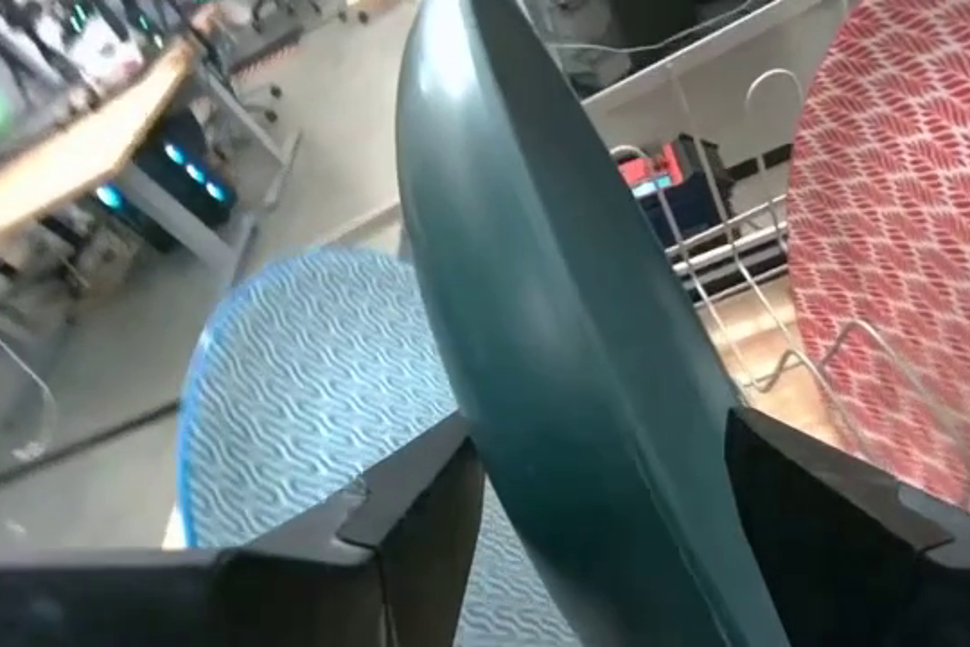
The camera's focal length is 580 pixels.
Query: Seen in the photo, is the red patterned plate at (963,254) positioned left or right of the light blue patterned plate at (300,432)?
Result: Right.
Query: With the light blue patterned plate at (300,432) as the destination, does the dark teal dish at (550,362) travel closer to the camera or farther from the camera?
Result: Farther.
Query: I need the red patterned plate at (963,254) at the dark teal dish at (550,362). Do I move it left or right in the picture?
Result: Left.
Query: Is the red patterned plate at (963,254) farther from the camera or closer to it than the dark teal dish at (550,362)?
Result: Farther.
